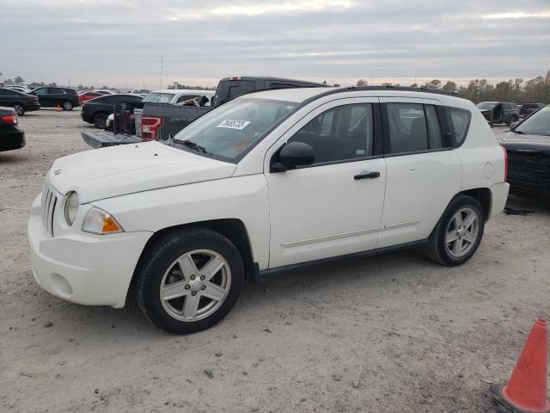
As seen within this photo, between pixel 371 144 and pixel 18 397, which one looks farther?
pixel 371 144

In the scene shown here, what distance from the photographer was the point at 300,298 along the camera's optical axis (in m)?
4.34

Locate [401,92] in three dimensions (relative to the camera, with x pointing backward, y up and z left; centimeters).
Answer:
(-469, 108, -120)

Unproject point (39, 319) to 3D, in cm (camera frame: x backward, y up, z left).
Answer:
(-374, -85, 177)

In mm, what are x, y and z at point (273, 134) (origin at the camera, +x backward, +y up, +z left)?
(-3863, 559, 10)

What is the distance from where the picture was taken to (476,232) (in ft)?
17.4

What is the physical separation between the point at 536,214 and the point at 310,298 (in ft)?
17.0

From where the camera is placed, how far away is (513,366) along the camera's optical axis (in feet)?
11.1

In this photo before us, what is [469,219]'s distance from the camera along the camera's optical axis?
519cm

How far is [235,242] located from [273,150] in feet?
2.52

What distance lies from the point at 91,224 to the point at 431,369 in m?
2.43

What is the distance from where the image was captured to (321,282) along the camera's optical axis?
4695 millimetres

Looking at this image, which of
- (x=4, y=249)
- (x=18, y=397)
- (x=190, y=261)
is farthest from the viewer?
(x=4, y=249)

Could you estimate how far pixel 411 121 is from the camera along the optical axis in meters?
4.70

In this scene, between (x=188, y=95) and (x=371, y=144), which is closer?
(x=371, y=144)

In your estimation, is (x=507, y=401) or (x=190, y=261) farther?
(x=190, y=261)

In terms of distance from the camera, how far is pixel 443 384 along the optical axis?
3135 millimetres

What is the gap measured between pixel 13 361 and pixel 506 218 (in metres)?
6.79

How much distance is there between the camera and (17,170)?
9.70 m

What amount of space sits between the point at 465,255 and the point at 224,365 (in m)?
3.13

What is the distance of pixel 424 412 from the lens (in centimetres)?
286

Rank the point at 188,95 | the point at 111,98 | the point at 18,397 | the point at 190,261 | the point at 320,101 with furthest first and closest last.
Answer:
the point at 111,98 > the point at 188,95 > the point at 320,101 > the point at 190,261 > the point at 18,397

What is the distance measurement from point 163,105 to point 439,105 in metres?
5.20
